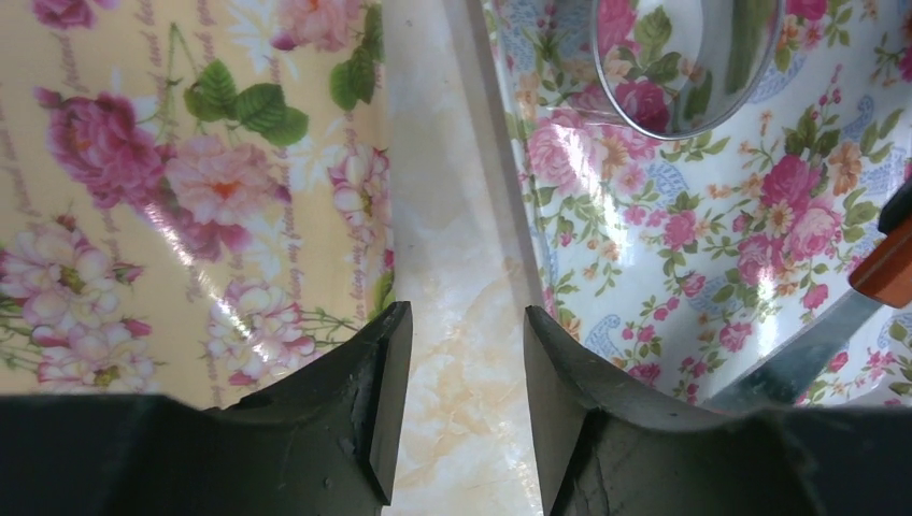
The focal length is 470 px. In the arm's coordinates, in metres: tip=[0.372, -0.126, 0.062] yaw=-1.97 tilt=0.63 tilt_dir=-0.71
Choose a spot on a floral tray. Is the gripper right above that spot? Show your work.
Floral tray: at (704, 235)
Where the gripper would land: (439, 275)
Gap right in the picture ≈ 0.124 m
Gap up in the picture ≈ 0.012 m
Picture right, in the arm's axes = (cos(yaw), sin(yaw)) = (cos(-1.97), sin(-1.97)) = (-0.389, -0.921)
Picture up, in the arm's axes = (-sin(yaw), cos(yaw)) = (0.921, -0.389)
Move = gap right * picture right + gap up * picture up = 0.124 * (-0.389, -0.921) + 0.012 * (0.921, -0.389) = (-0.037, -0.119) m
New position = tip + move = (0.372, -0.126) + (-0.037, -0.119) = (0.335, -0.245) m
Distance to move = sqrt((-0.037)^2 + (-0.119)^2) = 0.125 m
Lined up (within 0.02 m)? 0.125 >= 0.02, so no
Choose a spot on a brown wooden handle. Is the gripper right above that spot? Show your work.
Brown wooden handle: at (882, 276)
Where the gripper would land: (439, 275)
Gap right in the picture ≈ 0.158 m
Gap up in the picture ≈ 0.007 m
Picture right, in the arm's axes = (cos(yaw), sin(yaw)) = (cos(-1.97), sin(-1.97)) = (-0.389, -0.921)
Picture up, in the arm's axes = (-sin(yaw), cos(yaw)) = (0.921, -0.389)
Move = gap right * picture right + gap up * picture up = 0.158 * (-0.389, -0.921) + 0.007 * (0.921, -0.389) = (-0.055, -0.148) m
New position = tip + move = (0.372, -0.126) + (-0.055, -0.148) = (0.317, -0.274) m
Distance to move = sqrt((-0.055)^2 + (-0.148)^2) = 0.158 m
Lined up (within 0.02 m)? 0.158 >= 0.02, so no
